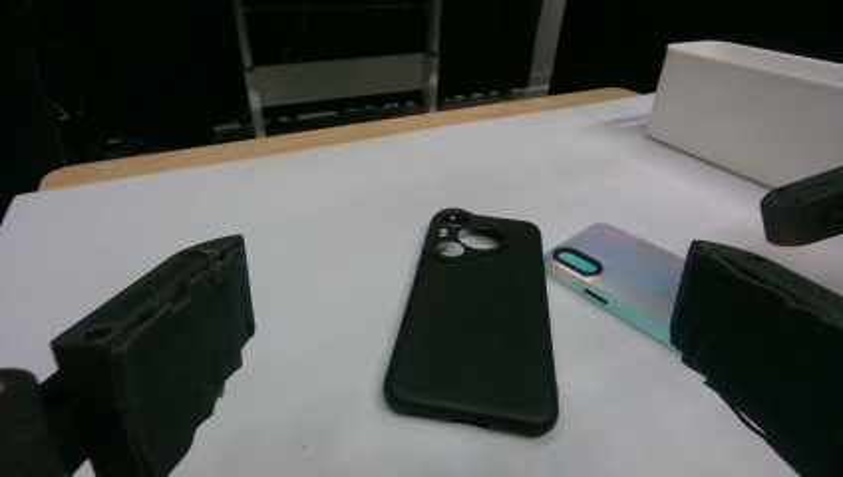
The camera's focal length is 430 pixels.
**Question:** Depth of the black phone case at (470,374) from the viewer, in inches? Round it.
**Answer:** 8 in

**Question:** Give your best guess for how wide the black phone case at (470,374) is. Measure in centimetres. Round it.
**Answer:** 7 cm

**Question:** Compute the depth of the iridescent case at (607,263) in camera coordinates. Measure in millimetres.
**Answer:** 275 mm

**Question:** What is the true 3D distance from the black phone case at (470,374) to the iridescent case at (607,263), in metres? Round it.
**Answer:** 0.13 m

